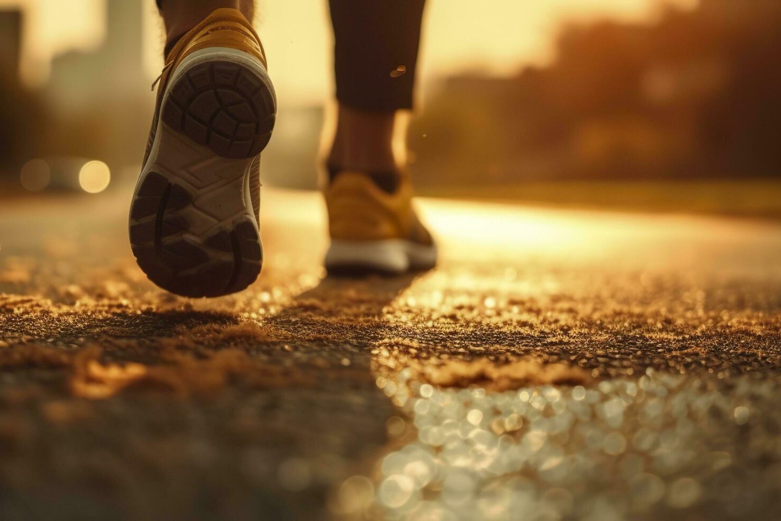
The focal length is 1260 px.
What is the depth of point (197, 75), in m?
0.921
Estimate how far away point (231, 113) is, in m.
0.926
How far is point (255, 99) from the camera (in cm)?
92.9
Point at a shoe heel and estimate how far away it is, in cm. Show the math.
Location: (222, 105)
Edges: (173, 82), (272, 129)
Size in pixels = √((272 - 173)² + (129 - 82)²) = 110 px
Real size ≈ 8.0 cm
Distance from the camera = focal length × real size / size in pixels = 1260 × 8.0 / 110 = 91.6 cm
